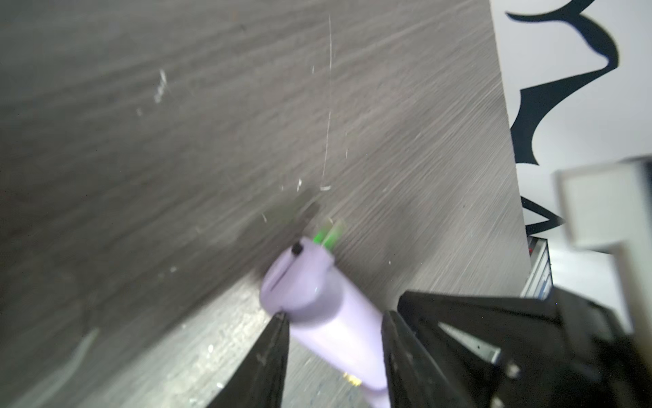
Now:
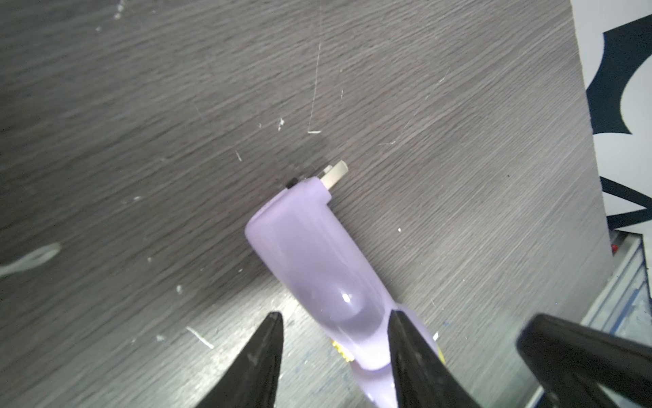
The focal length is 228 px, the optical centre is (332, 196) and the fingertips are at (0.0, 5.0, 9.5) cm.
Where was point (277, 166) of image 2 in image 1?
[296, 221]
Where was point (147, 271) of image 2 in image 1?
[182, 338]
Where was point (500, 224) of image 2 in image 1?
[459, 246]
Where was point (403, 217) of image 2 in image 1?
[392, 251]
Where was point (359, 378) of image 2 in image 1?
[367, 396]
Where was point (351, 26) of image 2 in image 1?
[353, 96]
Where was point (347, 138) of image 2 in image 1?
[351, 190]
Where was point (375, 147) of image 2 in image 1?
[371, 196]
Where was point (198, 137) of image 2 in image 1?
[230, 205]
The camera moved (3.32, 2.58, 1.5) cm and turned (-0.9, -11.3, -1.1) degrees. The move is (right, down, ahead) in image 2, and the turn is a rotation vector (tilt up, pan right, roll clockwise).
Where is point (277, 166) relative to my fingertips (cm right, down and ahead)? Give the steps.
Match in image 1: (296, 221)
Lens distortion: small
With the camera's turn undone = (296, 221) rotated by (0.9, 11.3, 1.1) degrees = (341, 217)
Shift in x = 341 - 277 = 64 px
Pixels from centre = 341 - 332 = 9 px
Depth = (focal length · move right - pixels from centre · move ahead) / shift = (228 · 3.32 - 9 · 1.5) / 64 = (756.96 - 13.5) / 64 = 743.46 / 64 = 11.6 cm
Right of the camera = (x - centre x) · depth / focal length = (277 - 332) · 11.6 / 228 = -2.8 cm
Down from the camera = (y - centre y) · depth / focal length = (166 - 196) · 11.6 / 228 = -1.5 cm
Offset = (right, down, depth) - fingertips = (-2.8, -1.5, 11.6) - (0.0, 5.0, 9.5) = (-2.8, -6.5, 2.1) cm
Would the fingertips close on that exact spot? no
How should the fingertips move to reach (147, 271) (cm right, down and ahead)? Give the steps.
Match in image 1: (182, 338)
Lens distortion: small
With the camera's turn undone = (182, 338) rotated by (0.9, 11.3, 1.1) degrees = (238, 317)
Shift in x = 238 - 147 = 91 px
Pixels from centre = 238 - 332 = -94 px
Depth = (focal length · move right - pixels from centre · move ahead) / shift = (228 · 3.32 - (-94) · 1.5) / 91 = (756.96 - (-141)) / 91 = 897.96 / 91 = 9.9 cm
Right of the camera = (x - centre x) · depth / focal length = (147 - 332) · 9.9 / 228 = -8.0 cm
Down from the camera = (y - centre y) · depth / focal length = (271 - 196) · 9.9 / 228 = 3.3 cm
Offset = (right, down, depth) - fingertips = (-8.0, 3.3, 9.9) - (0.0, 5.0, 9.5) = (-8.0, -1.7, 0.4) cm
Would the fingertips close on that exact spot? no
